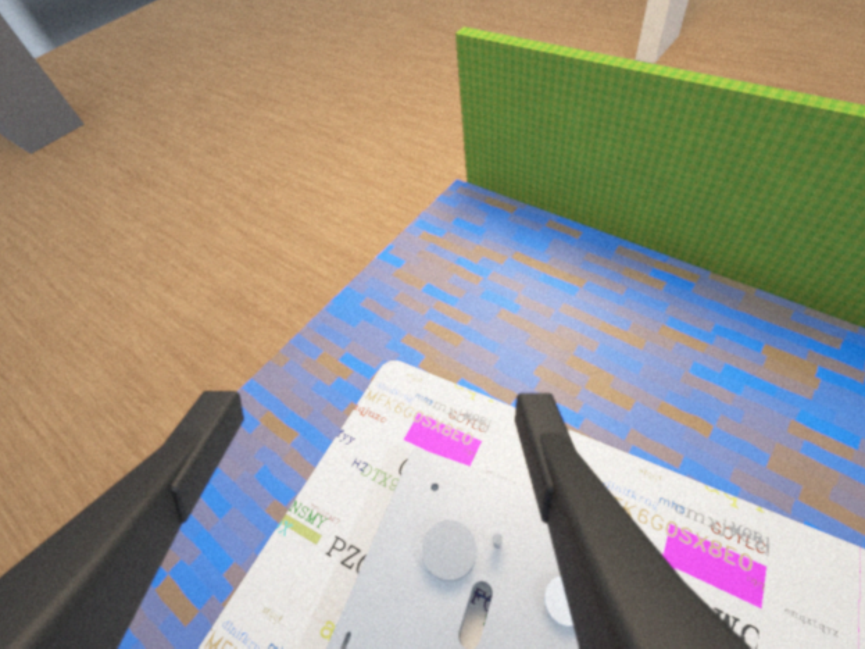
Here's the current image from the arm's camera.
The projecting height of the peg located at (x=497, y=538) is 2.1 cm.
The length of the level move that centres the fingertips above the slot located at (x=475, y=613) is 1.1 cm.
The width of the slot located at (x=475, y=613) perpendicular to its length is 1.8 cm.
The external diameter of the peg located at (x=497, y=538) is 0.9 cm.
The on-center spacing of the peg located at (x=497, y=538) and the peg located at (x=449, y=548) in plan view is 4.2 cm.
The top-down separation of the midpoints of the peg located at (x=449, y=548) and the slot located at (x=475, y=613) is 5.0 cm.
